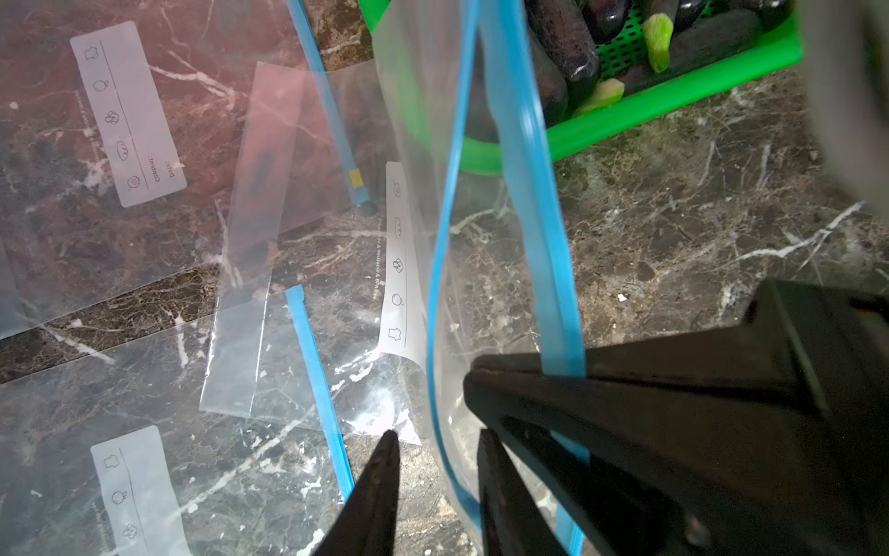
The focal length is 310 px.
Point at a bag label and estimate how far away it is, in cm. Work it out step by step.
Position in the image: (112, 64)
Edges: (102, 29), (155, 198)
Span in the image = √((155 - 102)² + (198 - 29)²) = 177 px
Real span ≈ 14.1 cm
Distance = focal length × real span / span in the image = 310 × 14.1 / 177 = 24.7 cm
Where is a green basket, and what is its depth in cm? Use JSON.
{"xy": [776, 53], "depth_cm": 18.7}
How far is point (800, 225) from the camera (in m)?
0.28
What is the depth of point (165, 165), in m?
0.26
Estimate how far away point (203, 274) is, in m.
0.26
